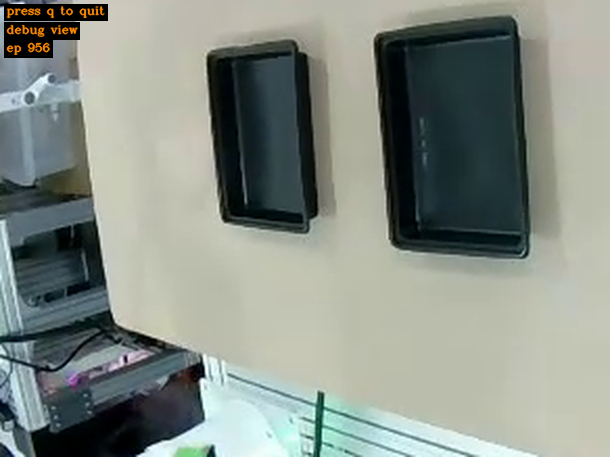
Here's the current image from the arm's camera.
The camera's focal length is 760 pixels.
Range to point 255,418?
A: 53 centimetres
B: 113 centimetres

B: 113 centimetres

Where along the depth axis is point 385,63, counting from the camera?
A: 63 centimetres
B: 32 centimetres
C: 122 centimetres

A: 63 centimetres

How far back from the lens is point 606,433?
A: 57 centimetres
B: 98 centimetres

A: 57 centimetres

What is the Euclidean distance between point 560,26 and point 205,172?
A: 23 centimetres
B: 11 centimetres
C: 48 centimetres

C: 48 centimetres

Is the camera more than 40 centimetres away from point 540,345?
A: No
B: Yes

B: Yes

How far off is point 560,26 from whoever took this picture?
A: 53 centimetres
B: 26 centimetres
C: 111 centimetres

A: 53 centimetres

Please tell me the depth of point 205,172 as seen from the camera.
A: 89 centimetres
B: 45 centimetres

A: 89 centimetres

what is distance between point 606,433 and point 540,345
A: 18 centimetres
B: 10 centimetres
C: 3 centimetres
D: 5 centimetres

B: 10 centimetres

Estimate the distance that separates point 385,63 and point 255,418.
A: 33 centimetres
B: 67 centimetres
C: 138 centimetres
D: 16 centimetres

B: 67 centimetres

